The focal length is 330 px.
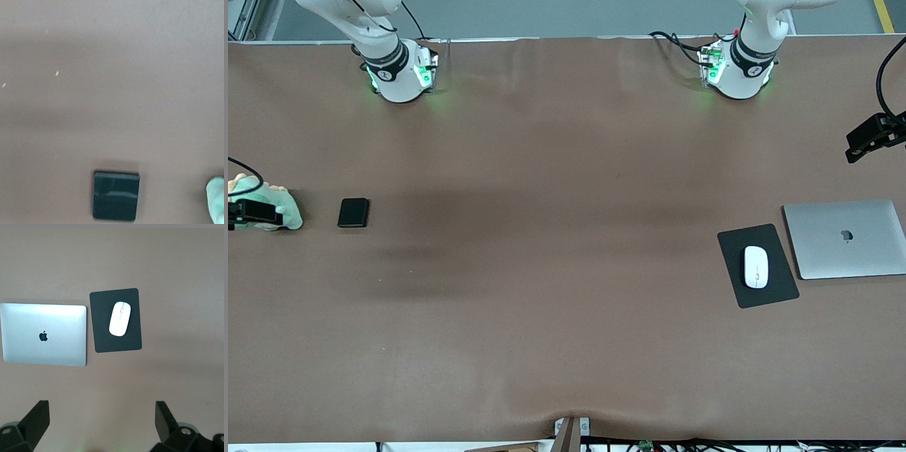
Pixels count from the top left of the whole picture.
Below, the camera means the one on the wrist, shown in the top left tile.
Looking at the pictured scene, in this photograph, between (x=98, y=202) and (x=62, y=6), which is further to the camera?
(x=98, y=202)

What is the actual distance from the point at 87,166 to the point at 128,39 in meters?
0.20

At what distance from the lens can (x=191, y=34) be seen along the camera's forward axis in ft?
1.55

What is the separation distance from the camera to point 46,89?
49.0cm

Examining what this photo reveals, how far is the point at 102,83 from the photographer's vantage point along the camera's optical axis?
0.49 m

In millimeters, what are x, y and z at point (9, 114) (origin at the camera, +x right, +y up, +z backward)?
(-157, -4, -500)

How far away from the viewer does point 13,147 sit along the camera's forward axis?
0.51 metres

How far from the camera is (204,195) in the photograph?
53.7cm

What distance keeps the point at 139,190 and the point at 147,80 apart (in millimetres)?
177

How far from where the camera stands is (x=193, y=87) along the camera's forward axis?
19.34 inches

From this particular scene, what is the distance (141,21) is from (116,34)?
38 mm

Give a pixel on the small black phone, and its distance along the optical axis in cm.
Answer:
[115,196], 52.3 cm

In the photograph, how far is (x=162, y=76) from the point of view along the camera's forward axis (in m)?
0.49

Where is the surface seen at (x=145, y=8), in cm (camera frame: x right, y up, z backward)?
(4.4, 13.9, -46.2)

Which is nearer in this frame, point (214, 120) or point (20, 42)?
point (20, 42)

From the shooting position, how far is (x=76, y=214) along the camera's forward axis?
1.789 feet

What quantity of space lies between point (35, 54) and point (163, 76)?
7.35 inches

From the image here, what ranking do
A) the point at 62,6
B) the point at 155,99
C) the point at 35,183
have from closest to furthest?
the point at 62,6 < the point at 155,99 < the point at 35,183
